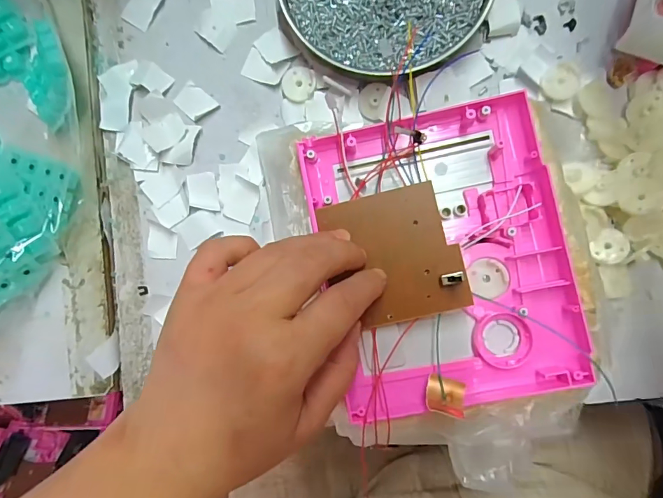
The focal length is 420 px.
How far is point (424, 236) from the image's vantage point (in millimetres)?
235

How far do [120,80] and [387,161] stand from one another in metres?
0.197

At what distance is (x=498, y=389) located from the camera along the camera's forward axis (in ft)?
0.768

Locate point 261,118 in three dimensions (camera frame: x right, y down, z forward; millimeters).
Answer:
(-47, -89, 288)

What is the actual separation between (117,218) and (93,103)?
8.0 cm

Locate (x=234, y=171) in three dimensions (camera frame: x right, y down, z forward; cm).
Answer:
(-6.6, -5.3, 28.7)

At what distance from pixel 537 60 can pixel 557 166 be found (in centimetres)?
8.3

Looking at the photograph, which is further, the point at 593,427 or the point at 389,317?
the point at 593,427

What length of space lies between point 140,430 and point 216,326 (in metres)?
0.058

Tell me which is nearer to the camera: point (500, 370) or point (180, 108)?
point (500, 370)

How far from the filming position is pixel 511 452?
0.234 metres

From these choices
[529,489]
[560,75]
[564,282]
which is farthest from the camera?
[529,489]

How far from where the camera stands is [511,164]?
9.51 inches

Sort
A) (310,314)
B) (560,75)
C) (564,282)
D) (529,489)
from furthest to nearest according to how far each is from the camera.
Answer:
(529,489), (560,75), (564,282), (310,314)

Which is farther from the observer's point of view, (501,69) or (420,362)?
(501,69)

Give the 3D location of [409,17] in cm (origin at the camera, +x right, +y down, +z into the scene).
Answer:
(4.9, -14.7, 26.7)

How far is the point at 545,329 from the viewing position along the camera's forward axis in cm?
23.2

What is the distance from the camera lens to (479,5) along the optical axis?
26.1 centimetres

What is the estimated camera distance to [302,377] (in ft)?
0.572

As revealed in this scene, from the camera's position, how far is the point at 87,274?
0.283m

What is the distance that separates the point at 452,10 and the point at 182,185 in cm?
20.7

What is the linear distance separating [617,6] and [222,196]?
0.951 ft

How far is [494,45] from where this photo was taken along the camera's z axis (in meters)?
0.280
